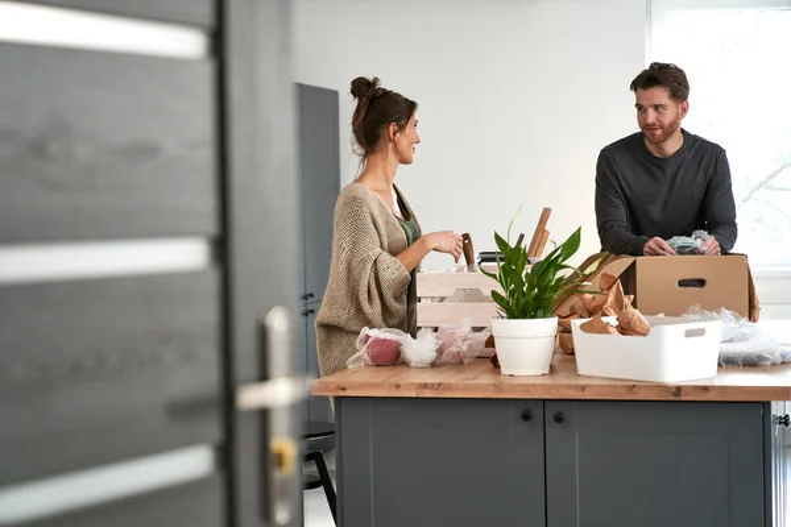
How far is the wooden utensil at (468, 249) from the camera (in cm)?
331.8
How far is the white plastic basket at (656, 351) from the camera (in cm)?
259.8
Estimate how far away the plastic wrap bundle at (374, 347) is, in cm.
298.2
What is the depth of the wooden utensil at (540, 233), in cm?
328.9
